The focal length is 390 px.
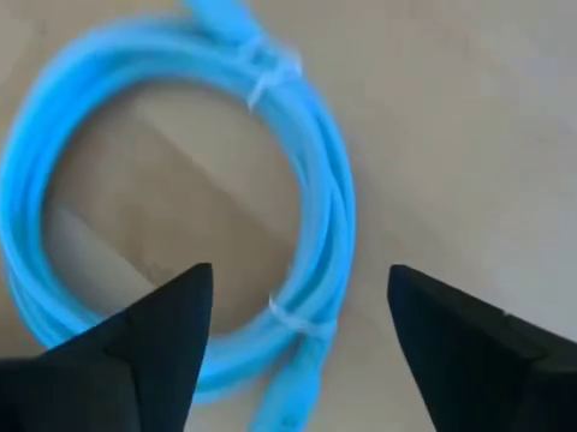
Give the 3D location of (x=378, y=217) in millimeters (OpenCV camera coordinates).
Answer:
(32, 1, 145)

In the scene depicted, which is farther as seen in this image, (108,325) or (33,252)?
(33,252)

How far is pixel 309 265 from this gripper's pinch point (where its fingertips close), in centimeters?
1.9

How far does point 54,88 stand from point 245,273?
3.63 inches

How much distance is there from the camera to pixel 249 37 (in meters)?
0.119

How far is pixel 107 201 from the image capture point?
151 mm

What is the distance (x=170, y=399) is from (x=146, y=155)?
3.94 inches

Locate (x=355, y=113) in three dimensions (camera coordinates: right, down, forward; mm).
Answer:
(24, -37, 141)

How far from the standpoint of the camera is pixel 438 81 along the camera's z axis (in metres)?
0.138

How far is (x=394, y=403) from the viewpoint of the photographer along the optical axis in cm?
15.3

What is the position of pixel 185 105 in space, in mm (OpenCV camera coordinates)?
(-39, -42, 144)

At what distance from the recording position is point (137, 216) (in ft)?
0.494

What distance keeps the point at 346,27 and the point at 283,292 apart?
0.095m

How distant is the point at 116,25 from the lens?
0.142 meters

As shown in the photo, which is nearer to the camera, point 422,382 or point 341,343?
point 422,382

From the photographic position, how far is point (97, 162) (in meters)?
0.149

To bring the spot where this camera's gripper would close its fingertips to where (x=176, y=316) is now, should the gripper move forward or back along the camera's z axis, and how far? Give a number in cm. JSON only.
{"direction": "back", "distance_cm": 3.5}

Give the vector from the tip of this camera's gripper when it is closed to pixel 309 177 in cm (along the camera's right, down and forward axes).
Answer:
(0.2, -3.1, 1.7)

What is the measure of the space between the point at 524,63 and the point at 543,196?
46 mm

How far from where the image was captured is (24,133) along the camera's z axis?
12.7cm

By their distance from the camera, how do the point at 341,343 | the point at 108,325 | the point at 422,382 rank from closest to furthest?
the point at 108,325, the point at 422,382, the point at 341,343

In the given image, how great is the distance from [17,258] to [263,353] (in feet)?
0.299

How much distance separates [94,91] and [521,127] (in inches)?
5.85

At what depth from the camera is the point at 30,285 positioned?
130 millimetres

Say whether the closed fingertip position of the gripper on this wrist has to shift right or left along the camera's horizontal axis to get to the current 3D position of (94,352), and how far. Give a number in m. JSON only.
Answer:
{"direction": "left", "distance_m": 0.034}

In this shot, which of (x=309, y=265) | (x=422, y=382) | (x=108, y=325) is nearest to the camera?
(x=108, y=325)

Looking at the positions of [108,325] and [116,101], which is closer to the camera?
[108,325]
